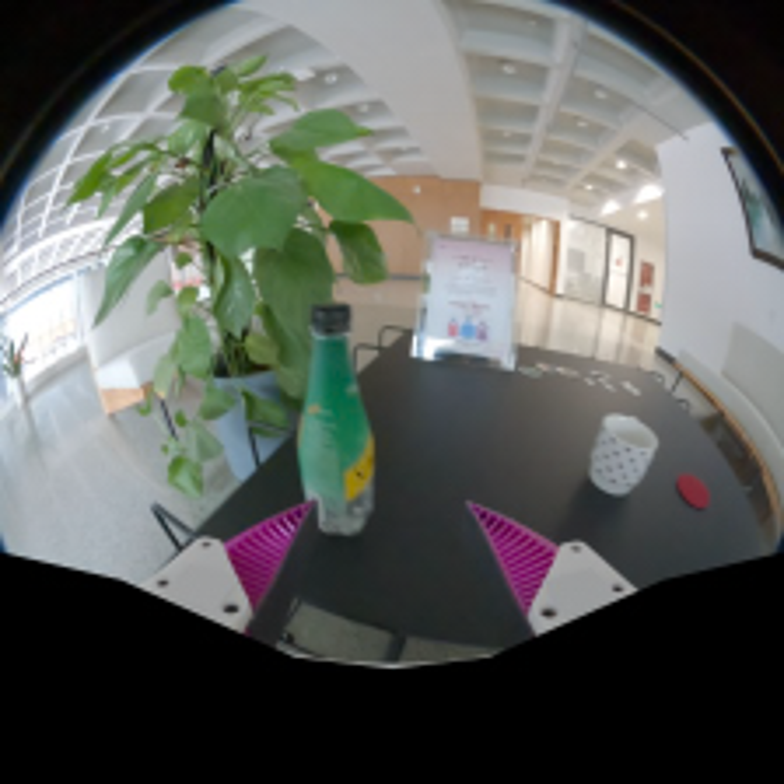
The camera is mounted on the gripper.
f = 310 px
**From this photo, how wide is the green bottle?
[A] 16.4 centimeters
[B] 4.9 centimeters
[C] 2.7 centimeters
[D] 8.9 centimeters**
B

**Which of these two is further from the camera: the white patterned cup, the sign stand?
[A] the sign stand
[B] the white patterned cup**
A

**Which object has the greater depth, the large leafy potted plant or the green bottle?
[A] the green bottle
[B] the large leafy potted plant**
B

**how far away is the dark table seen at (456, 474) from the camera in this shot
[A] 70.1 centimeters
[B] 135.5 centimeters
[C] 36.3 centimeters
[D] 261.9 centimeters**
C

